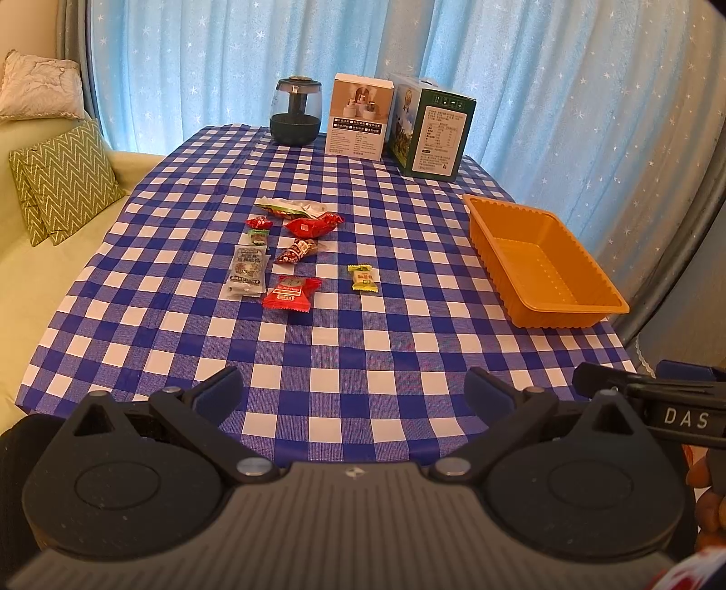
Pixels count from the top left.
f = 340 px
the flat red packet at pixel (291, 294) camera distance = 35 centimetres
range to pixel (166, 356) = 30 centimetres
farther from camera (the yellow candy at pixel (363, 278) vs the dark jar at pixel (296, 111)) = the dark jar
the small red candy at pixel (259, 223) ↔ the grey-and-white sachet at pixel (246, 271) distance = 11 centimetres
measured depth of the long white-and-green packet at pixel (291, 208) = 50 centimetres
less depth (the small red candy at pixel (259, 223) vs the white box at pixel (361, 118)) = the small red candy
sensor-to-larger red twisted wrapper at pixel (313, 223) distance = 46 centimetres
